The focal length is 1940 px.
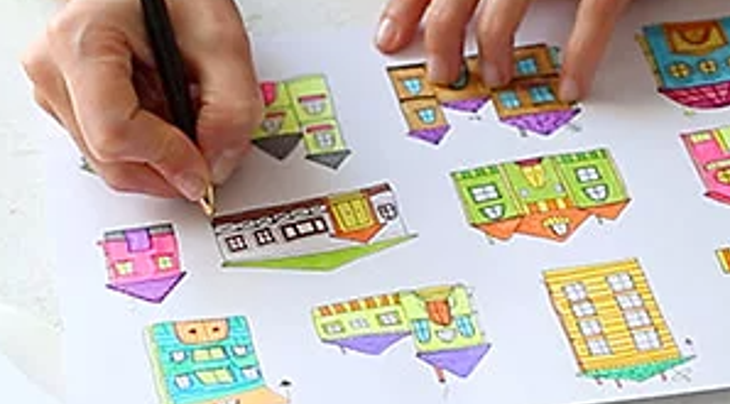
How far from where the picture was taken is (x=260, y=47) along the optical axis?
2.69 feet

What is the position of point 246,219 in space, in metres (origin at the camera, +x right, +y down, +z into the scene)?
(-0.05, 0.01, 0.74)

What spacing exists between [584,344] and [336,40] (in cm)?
20

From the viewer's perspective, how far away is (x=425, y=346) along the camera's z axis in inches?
27.2

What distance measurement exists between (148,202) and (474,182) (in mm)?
126

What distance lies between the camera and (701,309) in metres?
0.70

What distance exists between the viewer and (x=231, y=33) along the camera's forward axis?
0.79 meters

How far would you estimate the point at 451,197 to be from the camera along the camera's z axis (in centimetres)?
75

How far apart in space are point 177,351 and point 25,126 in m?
0.14

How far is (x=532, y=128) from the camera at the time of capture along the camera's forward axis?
781mm

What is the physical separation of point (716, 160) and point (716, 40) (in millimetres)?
82

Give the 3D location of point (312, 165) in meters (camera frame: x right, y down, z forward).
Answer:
(-0.02, -0.01, 0.76)

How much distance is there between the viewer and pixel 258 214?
75 centimetres

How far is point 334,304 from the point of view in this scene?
2.32 ft

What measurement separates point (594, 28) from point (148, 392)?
0.26 meters

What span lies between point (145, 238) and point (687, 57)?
9.6 inches

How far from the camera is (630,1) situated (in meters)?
0.84

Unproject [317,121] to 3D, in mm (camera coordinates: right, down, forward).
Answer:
(-19, -33, 785)
